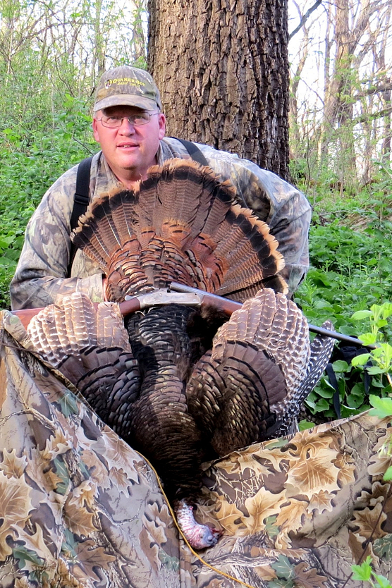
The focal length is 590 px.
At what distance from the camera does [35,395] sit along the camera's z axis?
206 centimetres

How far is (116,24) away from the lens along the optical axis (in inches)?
328

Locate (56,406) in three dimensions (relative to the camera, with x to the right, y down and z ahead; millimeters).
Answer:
(-512, 411, 2152)

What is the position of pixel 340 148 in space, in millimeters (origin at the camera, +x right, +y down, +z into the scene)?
(2046, -2056, 8312)

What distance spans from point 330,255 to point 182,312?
2970 mm

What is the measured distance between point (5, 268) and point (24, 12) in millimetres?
5284

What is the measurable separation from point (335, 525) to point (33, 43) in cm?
822

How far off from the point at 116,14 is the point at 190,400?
23.9 feet

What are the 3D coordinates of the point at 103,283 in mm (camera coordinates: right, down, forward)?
(-507, -56, 3244)

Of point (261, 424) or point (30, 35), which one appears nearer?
point (261, 424)

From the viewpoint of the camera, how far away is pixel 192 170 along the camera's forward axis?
305 centimetres

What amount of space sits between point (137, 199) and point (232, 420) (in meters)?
1.30

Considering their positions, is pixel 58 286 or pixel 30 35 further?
pixel 30 35

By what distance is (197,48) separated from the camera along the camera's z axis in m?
4.31

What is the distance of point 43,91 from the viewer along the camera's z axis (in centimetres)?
760

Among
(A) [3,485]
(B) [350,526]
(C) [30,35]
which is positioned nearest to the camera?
(A) [3,485]

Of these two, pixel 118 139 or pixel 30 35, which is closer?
pixel 118 139

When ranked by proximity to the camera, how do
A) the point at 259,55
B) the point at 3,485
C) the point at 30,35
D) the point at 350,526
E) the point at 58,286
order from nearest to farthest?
the point at 3,485 < the point at 350,526 < the point at 58,286 < the point at 259,55 < the point at 30,35

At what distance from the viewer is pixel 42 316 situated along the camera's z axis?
2.75 m

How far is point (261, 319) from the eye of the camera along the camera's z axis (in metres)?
2.75

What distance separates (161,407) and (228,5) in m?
3.13

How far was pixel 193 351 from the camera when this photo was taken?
2.85 m

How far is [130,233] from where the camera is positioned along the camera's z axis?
10.4 ft
